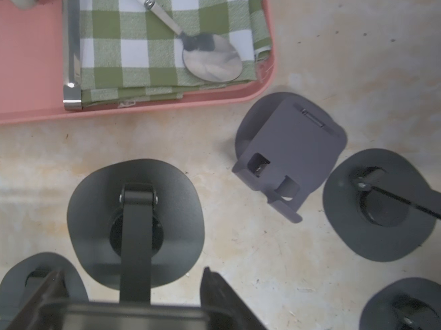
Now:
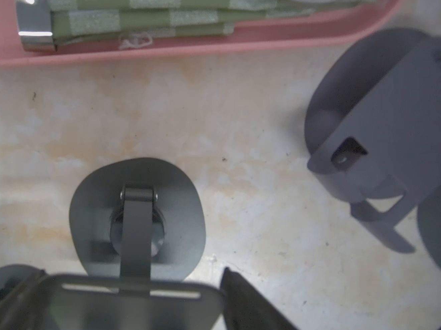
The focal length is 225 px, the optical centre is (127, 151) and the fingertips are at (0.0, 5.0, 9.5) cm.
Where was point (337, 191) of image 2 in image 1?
[254, 187]
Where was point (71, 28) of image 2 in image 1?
[91, 97]
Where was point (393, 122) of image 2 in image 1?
[280, 143]
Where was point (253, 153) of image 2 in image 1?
[204, 168]
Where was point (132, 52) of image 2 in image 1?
[125, 109]
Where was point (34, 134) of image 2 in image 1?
[65, 159]
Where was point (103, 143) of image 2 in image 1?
[108, 164]
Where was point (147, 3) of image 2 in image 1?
[132, 84]
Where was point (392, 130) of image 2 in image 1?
[281, 147]
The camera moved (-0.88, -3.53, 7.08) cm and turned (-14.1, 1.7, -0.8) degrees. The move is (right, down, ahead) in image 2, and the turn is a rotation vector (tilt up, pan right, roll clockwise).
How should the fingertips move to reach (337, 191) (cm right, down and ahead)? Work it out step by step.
Same point in image 1: (254, 187)
Lens distortion: small
Without the rotation = (254, 187) rotated by (14.1, -1.7, 0.8) degrees = (244, 133)
Parallax in x = 244 - 337 = -93 px
Pixels from centre = 244 - 127 = 117 px
Depth = (focal length · move right - pixels from centre · move ahead) / parallax = (225 · (-0.88) - 117 · 7.08) / (-93) = (-198 - 828.36) / (-93) = -1026.36 / (-93) = 11.0 cm
Right of the camera ≈ 10.3 cm
Down from the camera ≈ 1.8 cm
Offset = (right, down, depth) - fingertips = (10.3, 1.8, 11.0) - (0.0, 5.0, 9.5) = (10.3, -3.2, 1.5) cm
Would closing now pinch that exact spot? no
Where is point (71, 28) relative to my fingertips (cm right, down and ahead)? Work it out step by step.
Same point in image 1: (91, 97)
Lens distortion: small, but non-square pixels can throw off triangulation
Depth by eye ≈ 10.5 cm
Right of the camera ≈ -2.6 cm
Down from the camera ≈ -5.4 cm
Offset = (right, down, depth) - fingertips = (-2.6, -5.4, 10.5) - (0.0, 5.0, 9.5) = (-2.6, -10.4, 1.0) cm
Would closing now pinch that exact spot? no
